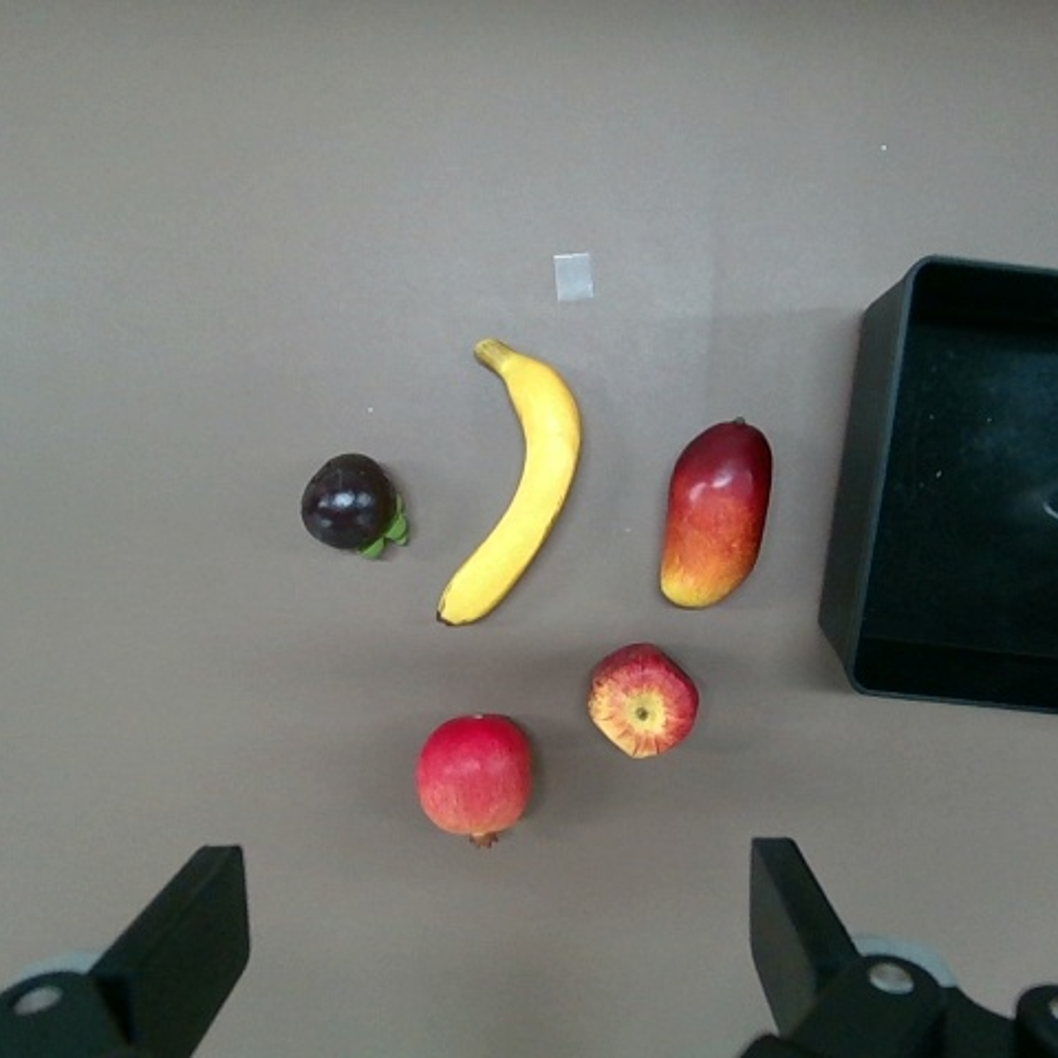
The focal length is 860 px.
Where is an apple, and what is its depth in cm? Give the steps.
Position in the image: (640, 702)
Edges: (602, 660), (681, 740)
Apparent size = √((681 - 602)² + (740 - 660)²) = 112 px
True size ≈ 7.0 cm
Depth = focal length × true size / apparent size = 860 × 7.0 / 112 = 53.8 cm
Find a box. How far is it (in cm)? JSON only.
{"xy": [1048, 510], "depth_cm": 56.2}
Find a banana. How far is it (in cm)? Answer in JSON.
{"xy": [547, 468], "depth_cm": 54.3}
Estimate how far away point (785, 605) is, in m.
0.580
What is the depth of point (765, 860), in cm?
14.0
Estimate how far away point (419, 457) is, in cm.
58.3
